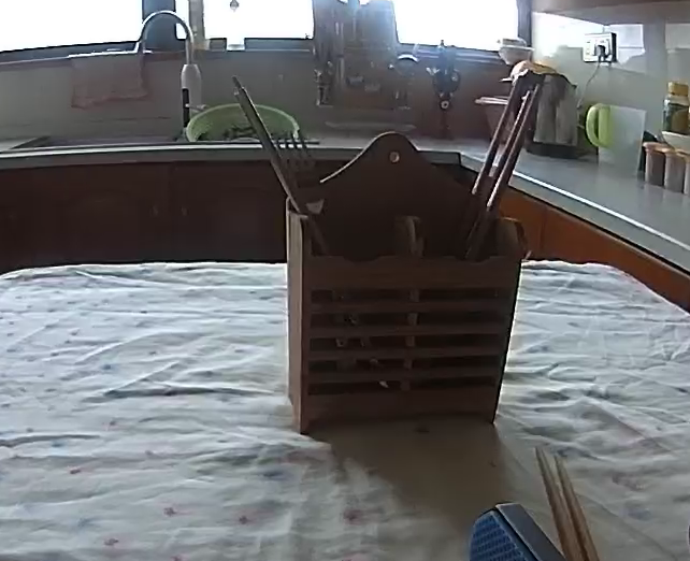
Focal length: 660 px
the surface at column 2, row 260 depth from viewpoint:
58.3in
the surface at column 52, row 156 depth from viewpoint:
56.9in
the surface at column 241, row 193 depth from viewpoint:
61.3in
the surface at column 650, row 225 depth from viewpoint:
35.5in
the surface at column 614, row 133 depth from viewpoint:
58.4in
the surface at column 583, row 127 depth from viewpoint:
68.8in
